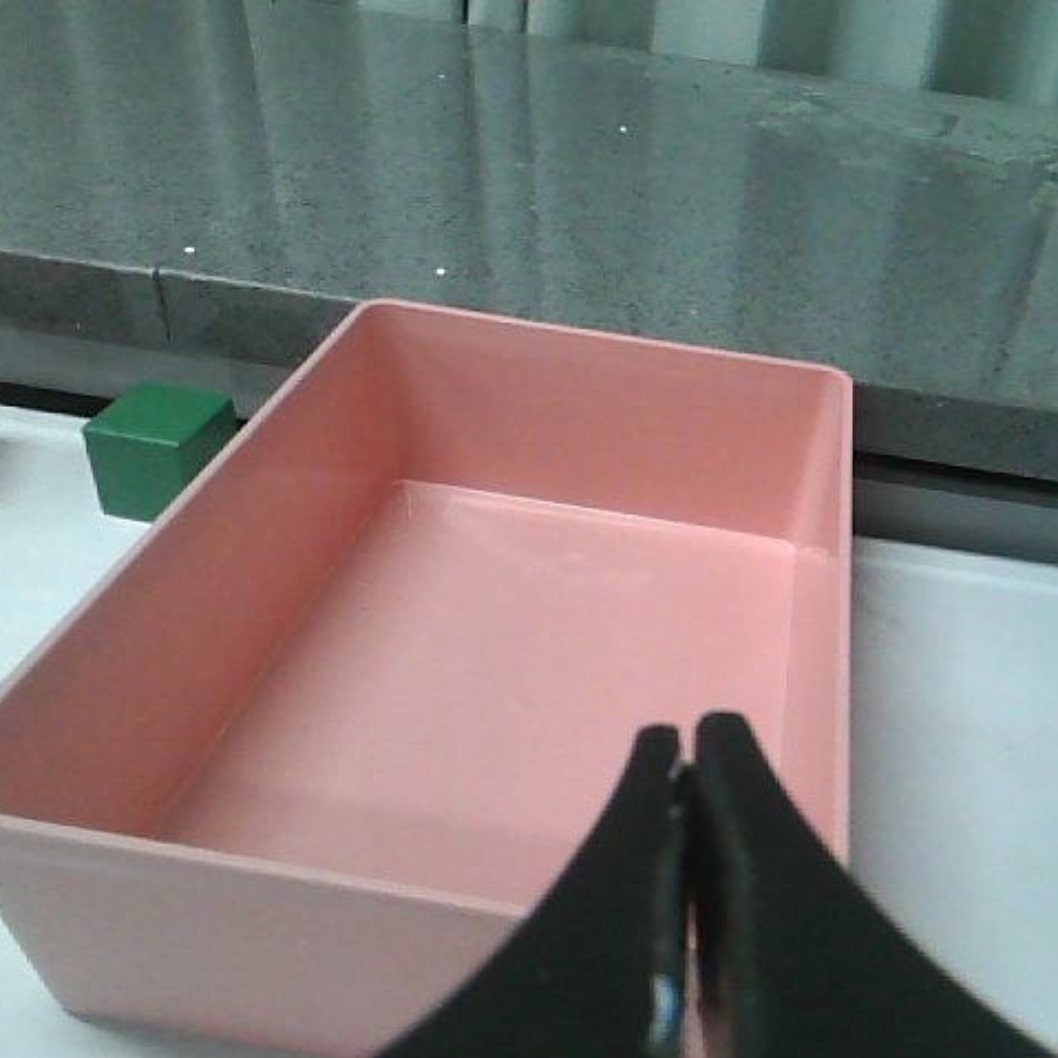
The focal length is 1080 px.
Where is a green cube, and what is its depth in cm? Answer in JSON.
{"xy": [153, 440], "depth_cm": 50.8}
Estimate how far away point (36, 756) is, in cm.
31.7
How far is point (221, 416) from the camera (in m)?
0.536
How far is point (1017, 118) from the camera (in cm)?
101.1
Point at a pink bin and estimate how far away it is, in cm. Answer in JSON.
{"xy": [321, 741], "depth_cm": 42.8}
